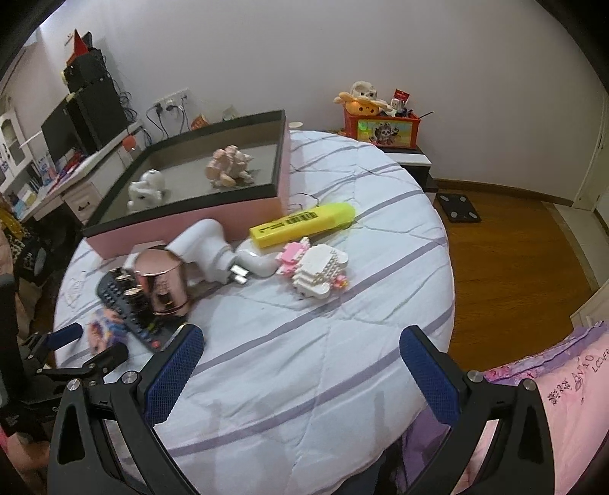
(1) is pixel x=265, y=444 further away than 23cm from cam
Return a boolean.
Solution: false
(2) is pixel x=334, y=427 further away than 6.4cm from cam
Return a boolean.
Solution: true
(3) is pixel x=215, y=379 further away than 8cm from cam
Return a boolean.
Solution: true
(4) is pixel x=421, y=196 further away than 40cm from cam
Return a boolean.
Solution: false
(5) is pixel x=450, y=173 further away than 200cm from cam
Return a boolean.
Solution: false
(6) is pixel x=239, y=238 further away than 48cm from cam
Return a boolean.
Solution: false
